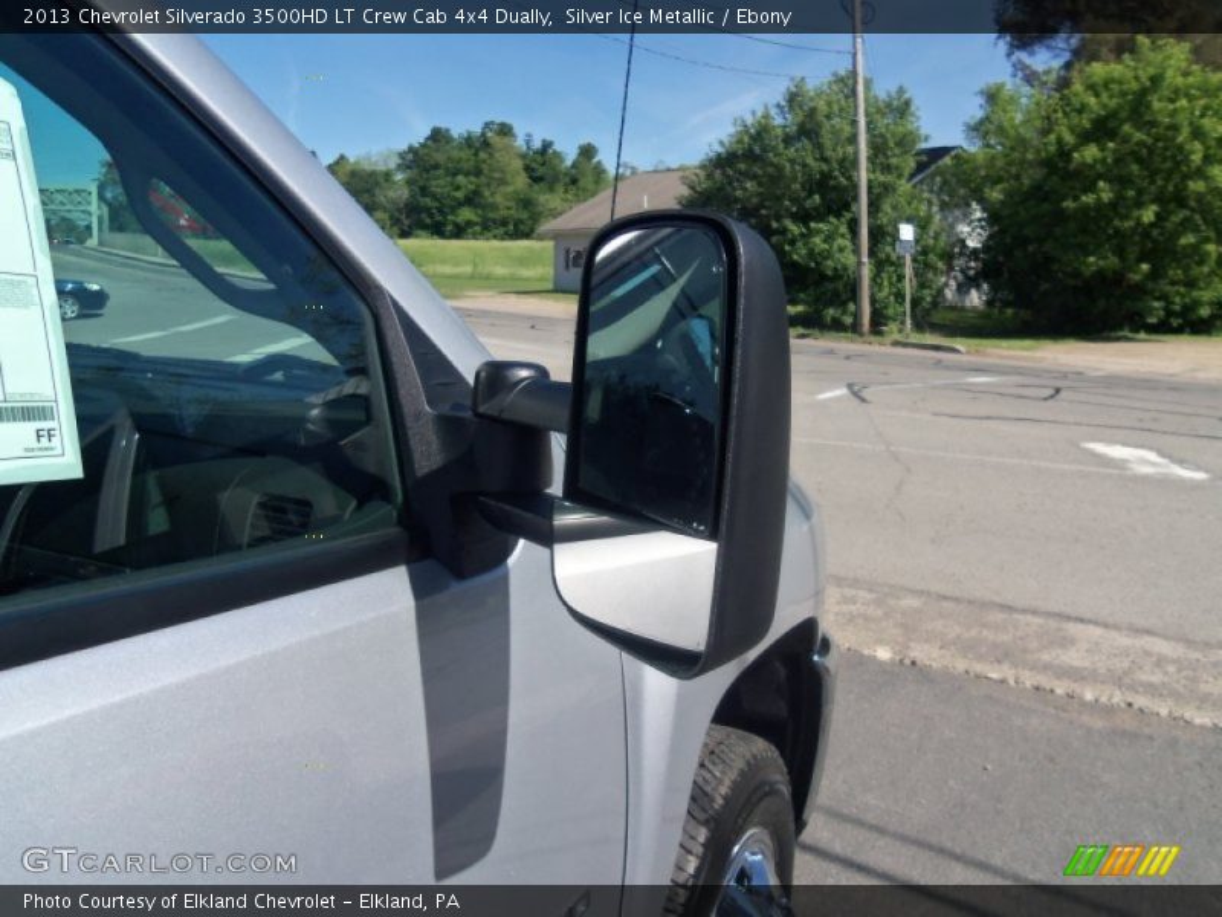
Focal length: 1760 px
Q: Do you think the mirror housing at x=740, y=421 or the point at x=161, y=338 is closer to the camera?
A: Going with the mirror housing at x=740, y=421.
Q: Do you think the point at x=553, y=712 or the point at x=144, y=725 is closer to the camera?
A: Going with the point at x=144, y=725.
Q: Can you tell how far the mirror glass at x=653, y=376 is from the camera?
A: 4.8 feet or so.
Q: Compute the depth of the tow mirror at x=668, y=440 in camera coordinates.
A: The camera is 4.7 feet from the tow mirror at x=668, y=440.
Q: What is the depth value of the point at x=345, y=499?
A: The camera is 5.3 feet from the point at x=345, y=499.
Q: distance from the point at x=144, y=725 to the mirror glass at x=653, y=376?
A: Around 1.6 feet, point to point.
